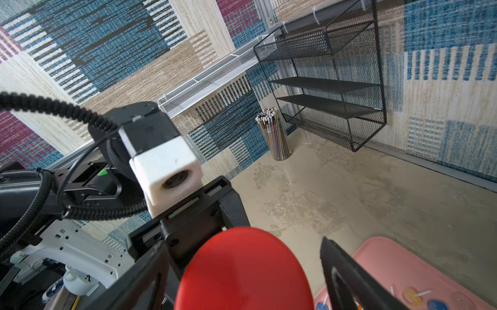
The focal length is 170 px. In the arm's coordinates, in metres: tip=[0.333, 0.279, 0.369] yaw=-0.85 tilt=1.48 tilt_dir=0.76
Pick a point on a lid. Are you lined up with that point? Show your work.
Lid: pixel (241, 271)
Where the gripper would land if it went straight down: (246, 252)
Offset right in the image ≈ 0.000 m
Offset up in the image ≈ -0.011 m
Image right, in the arm's axes = (cos(yaw), sin(yaw)) = (cos(-0.85), sin(-0.85)) = (0.660, -0.751)
Image up, in the arm's axes = (-sin(yaw), cos(yaw)) = (0.751, 0.660)
Move = offset right * image right + offset up * image up = 0.000 * (0.660, -0.751) + (-0.011) * (0.751, 0.660) = (-0.008, -0.007) m
Goal = tip + move = (0.333, 0.279) + (-0.008, -0.007) = (0.325, 0.272) m
Length of the move = sqrt((-0.008)^2 + (-0.007)^2) = 0.011 m
Lined up (within 0.02 m)? 0.011 < 0.02, so yes
